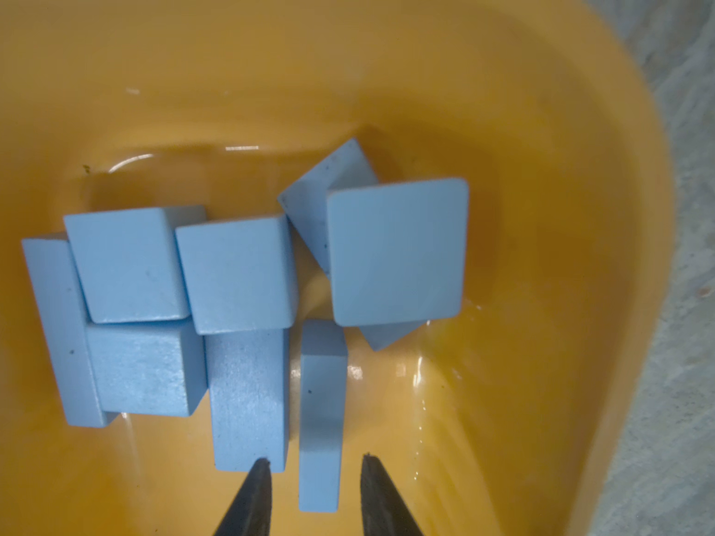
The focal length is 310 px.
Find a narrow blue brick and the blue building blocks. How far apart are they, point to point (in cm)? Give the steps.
Narrow blue brick: at (317, 418), depth: about 10.4 cm
Blue building blocks: at (238, 274), depth: about 8.9 cm
Gap in the image plane: about 4.9 cm
Depth gap = 10.4 - 8.9 = 1.5 cm
Straight-line distance = sqrt(gap in the image plane^2 + depth gap^2) = sqrt(4.9^2 + 1.5^2) = 5.1 cm
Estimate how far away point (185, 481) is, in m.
0.150
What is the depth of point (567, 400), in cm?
6.6
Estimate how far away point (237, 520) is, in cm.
6.7
